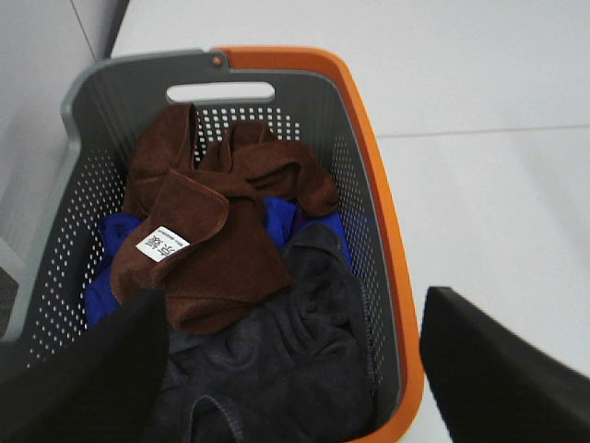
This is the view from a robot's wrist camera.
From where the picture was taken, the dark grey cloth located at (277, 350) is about 37.0 centimeters away.
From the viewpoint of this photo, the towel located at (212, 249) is 37.5 centimeters away.
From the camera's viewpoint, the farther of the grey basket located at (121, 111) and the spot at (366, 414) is the grey basket located at (121, 111).
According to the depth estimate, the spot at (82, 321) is 40.7 centimeters from the camera.
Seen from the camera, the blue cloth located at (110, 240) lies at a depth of 43.0 centimeters.
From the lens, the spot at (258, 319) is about 38.2 centimeters away.
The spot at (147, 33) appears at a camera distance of 81.4 centimeters.
